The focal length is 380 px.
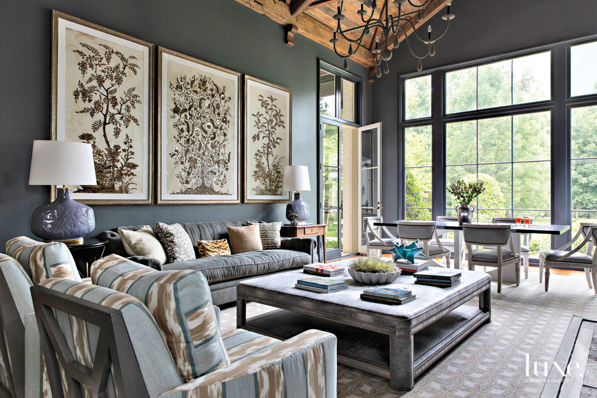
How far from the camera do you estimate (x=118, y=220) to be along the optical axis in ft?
11.9

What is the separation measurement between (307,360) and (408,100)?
6755 mm

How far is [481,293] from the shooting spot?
3.09 meters

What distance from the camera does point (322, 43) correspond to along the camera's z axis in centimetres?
623

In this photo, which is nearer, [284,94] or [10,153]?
[10,153]

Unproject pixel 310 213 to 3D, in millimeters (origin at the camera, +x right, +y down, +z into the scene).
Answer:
(198, 239, 6031)

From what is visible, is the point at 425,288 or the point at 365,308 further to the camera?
the point at 425,288

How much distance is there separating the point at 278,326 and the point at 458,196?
3.25 metres

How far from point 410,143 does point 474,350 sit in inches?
203

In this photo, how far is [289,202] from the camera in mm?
5574

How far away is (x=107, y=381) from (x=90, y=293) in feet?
0.76

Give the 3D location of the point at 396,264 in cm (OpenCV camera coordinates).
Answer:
(84, 55, 321)

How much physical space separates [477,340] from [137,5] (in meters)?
4.30

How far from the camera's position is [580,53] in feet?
18.4

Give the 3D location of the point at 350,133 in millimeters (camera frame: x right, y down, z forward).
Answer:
(1003, -1270, 7258)

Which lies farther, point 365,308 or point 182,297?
point 365,308

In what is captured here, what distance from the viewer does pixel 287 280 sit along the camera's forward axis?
2.77 meters

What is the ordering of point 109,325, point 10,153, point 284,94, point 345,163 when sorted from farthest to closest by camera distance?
point 345,163 → point 284,94 → point 10,153 → point 109,325

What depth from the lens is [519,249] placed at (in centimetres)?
447

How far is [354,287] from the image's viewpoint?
2555 mm

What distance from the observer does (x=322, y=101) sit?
6.39 m

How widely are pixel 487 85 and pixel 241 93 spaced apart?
4253 mm

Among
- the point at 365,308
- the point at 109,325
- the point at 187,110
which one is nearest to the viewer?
the point at 109,325
